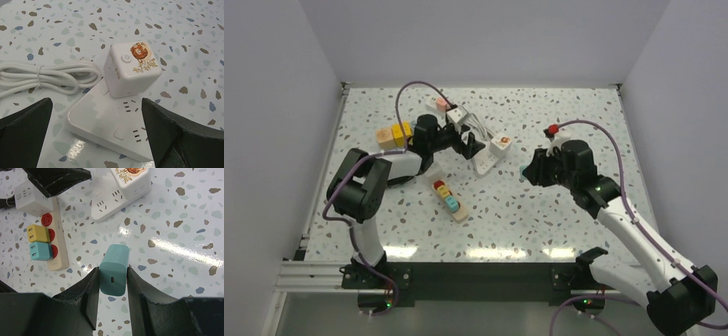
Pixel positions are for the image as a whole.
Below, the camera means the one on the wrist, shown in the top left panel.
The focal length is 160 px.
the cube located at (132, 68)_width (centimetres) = 8
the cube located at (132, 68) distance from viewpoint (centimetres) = 18
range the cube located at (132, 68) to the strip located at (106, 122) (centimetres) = 8
